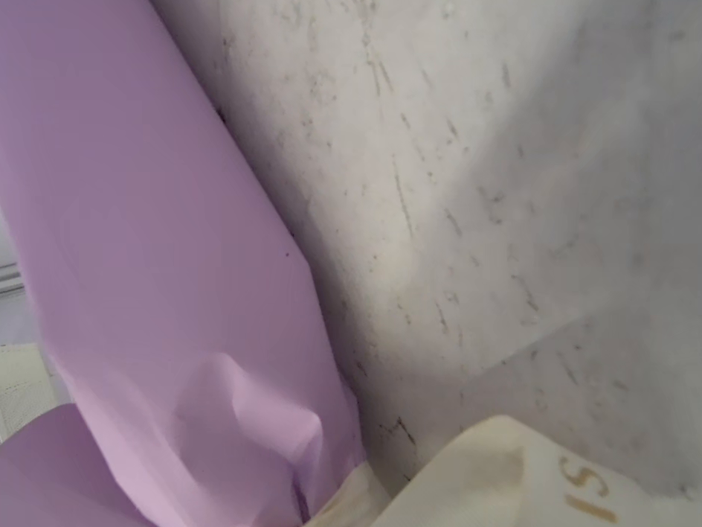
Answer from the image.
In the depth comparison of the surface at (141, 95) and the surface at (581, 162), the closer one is the surface at (581, 162).
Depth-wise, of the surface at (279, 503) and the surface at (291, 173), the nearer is the surface at (279, 503).
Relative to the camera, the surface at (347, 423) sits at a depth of 160 millimetres.
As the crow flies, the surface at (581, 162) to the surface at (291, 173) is 117 millimetres.
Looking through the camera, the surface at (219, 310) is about 148 millimetres away.
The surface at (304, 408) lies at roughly 146 millimetres from the camera.
